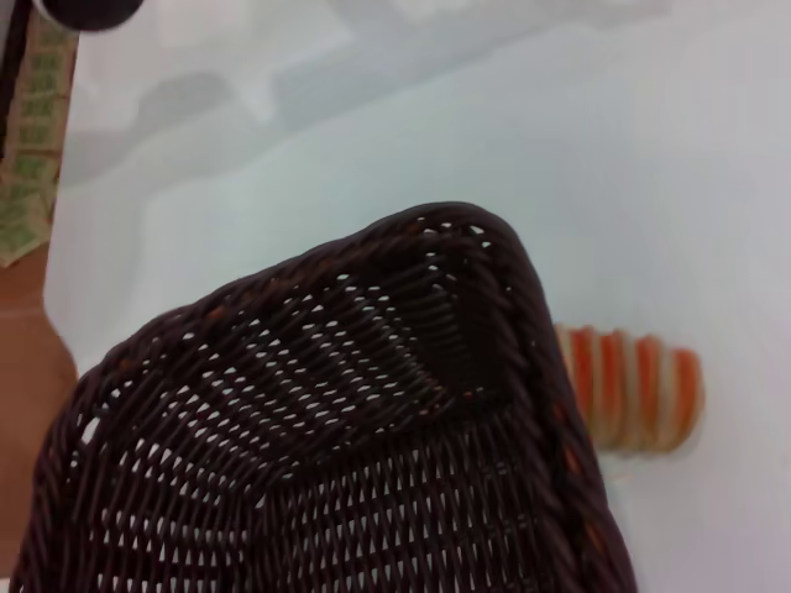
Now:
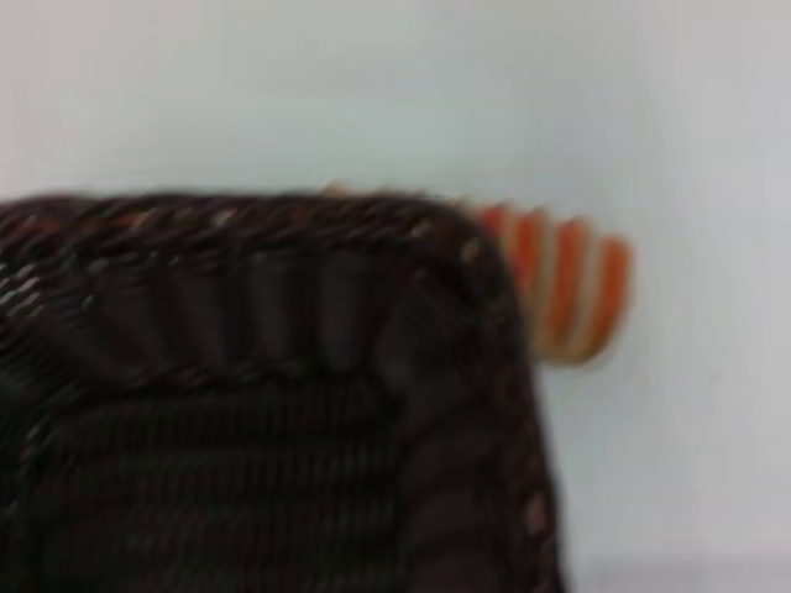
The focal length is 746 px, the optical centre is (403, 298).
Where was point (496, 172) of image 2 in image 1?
[574, 313]
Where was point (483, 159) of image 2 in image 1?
[563, 304]
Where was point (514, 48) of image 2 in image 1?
[580, 221]
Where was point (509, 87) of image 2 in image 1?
[579, 249]
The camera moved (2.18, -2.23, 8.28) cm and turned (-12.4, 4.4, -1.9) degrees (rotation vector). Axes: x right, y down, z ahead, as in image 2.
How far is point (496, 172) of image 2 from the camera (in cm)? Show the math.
Same point in image 1: (574, 313)
Lens distortion: small
With the camera's turn undone = (574, 313) rotated by (12.4, -4.4, 1.9) degrees = (519, 155)
Shift in x = 519 - 496 = 23 px
Pixels from centre = 519 - 403 = 116 px
Depth = (focal length * move right - pixels from centre * move ahead) / shift = (746 * 2.18 - 116 * 8.28) / 23 = (1626.28 - 960.48) / 23 = 665.8 / 23 = 28.9 cm
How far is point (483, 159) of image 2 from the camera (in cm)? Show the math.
Same point in image 1: (563, 304)
Lens distortion: small
With the camera's turn undone = (563, 304) rotated by (12.4, -4.4, 1.9) degrees = (509, 146)
Shift in x = 509 - 483 = 26 px
Pixels from centre = 509 - 403 = 106 px
Depth = (focal length * move right - pixels from centre * move ahead) / shift = (746 * 2.18 - 106 * 8.28) / 26 = (1626.28 - 877.68) / 26 = 748.6 / 26 = 28.8 cm
